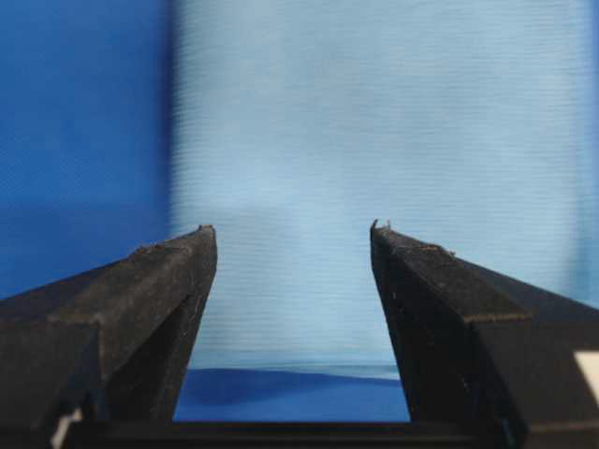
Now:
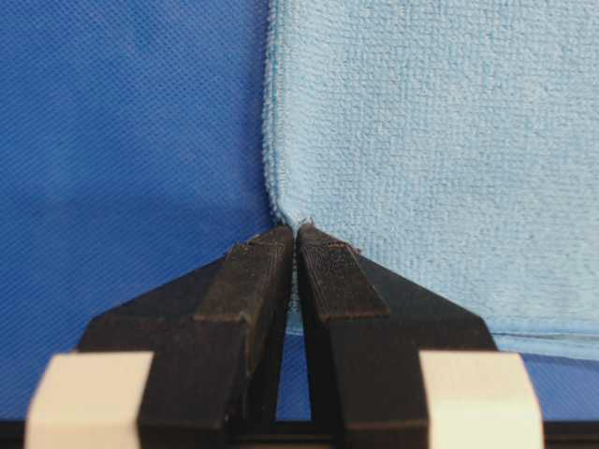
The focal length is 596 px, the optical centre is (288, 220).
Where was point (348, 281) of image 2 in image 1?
on the gripper
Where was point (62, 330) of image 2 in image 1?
out of view
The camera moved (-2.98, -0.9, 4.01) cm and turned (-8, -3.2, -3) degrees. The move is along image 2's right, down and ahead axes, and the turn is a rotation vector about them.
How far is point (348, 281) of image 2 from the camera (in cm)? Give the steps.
Match in image 1: it moves with the camera, so can't triangulate
Depth: about 10.2 cm
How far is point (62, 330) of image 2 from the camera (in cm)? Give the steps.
Match in image 1: out of view, so can't triangulate
Depth: about 15.1 cm
